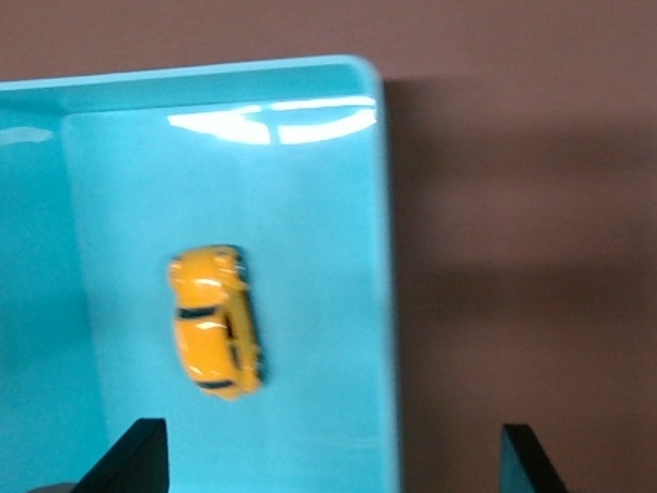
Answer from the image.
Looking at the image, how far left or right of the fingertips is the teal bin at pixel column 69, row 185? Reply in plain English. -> The lateral move that lines the hand up with the teal bin is 20.2 cm left.
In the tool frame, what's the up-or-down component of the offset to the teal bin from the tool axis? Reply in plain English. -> In the end effector frame, the vertical misalignment between the approach axis and the teal bin is 8.1 cm up.
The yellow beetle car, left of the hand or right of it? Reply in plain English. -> Relative to the end effector, the yellow beetle car falls on the left.
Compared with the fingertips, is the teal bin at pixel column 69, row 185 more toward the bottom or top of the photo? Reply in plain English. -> The teal bin at pixel column 69, row 185 is closer to the top edge than the fingertips.
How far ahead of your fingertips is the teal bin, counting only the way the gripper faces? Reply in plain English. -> Along the tool axis, the teal bin sits beyond the tool tip by 23.8 cm.
